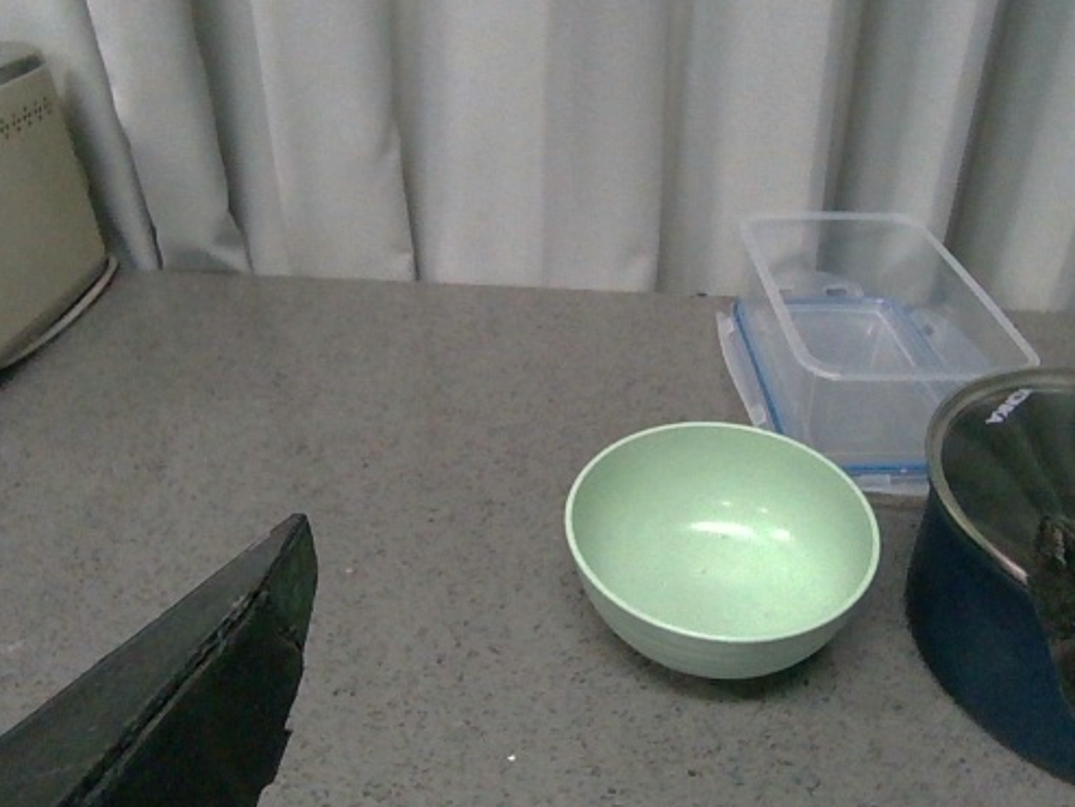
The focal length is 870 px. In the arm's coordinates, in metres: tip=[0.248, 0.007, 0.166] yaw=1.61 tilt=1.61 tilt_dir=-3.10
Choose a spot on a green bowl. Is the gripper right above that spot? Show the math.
Green bowl: pixel (725, 547)
Where the gripper would land: below the image
Gap right in the image ≈ 0.057 m
Gap up in the image ≈ 0.255 m
Image right, in the arm's axes = (cos(yaw), sin(yaw)) = (cos(1.61), sin(1.61)) = (-0.039, 0.999)
Image up, in the arm's axes = (-sin(yaw), cos(yaw)) = (-0.999, -0.039)
Move = gap right * image right + gap up * image up = 0.057 * (-0.039, 0.999) + 0.255 * (-0.999, -0.039) = (-0.257, 0.047) m
Target = tip + move = (0.248, 0.007) + (-0.257, 0.047) = (-0.009, 0.054) m
Distance to move = sqrt((-0.257)^2 + 0.047^2) = 0.261 m
Lined up (within 0.02 m)? 0.261 >= 0.02, so no
